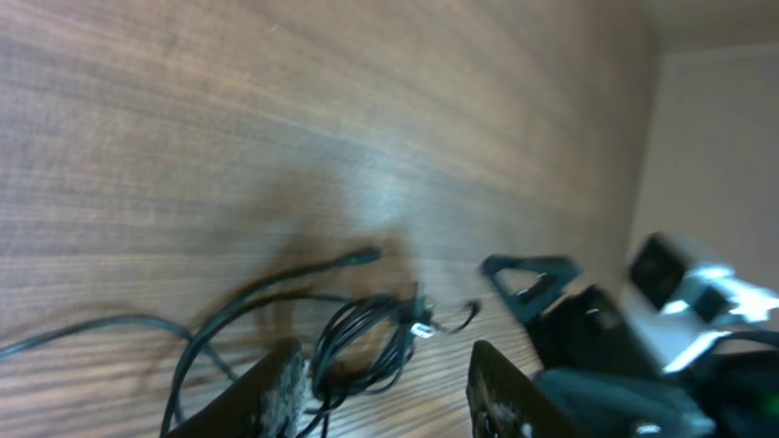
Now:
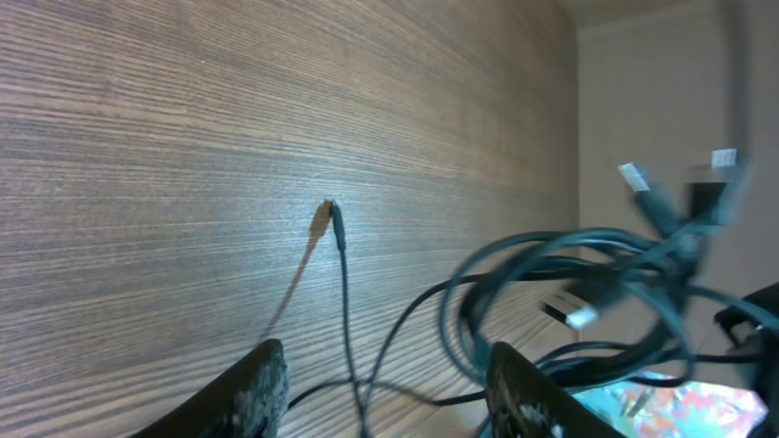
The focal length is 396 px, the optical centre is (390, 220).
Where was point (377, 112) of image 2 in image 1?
[442, 109]
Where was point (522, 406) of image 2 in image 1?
on the gripper
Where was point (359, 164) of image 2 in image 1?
[414, 161]
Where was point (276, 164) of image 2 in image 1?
[330, 147]
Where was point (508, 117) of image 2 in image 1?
[573, 136]
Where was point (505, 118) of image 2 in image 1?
[570, 136]
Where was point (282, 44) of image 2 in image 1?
[358, 22]
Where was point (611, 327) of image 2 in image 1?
hidden
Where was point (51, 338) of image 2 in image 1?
[78, 290]
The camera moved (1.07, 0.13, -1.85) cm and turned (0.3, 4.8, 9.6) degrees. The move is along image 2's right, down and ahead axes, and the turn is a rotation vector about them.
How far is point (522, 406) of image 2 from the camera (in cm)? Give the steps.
In image 1: it moves with the camera, so can't triangulate
Estimated depth ≈ 7.2 cm
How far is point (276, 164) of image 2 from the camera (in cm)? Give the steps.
In image 1: (330, 147)
Lens distortion: small
With the camera's turn undone = (330, 147) rotated by (-0.3, -4.8, -9.6) degrees = (284, 162)
Disparity in x = 284 − 276 = 8 px, too small to triangulate
Estimated depth ≈ 27.3 cm
